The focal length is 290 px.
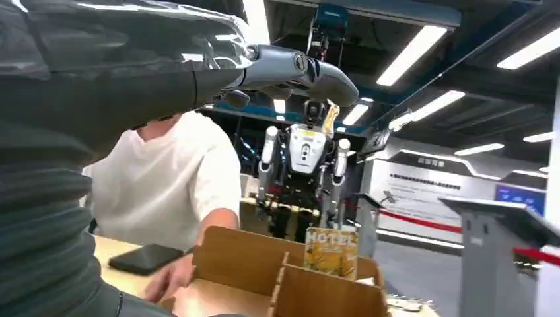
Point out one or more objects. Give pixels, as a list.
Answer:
- card [331,251]

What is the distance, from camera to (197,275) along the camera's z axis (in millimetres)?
297
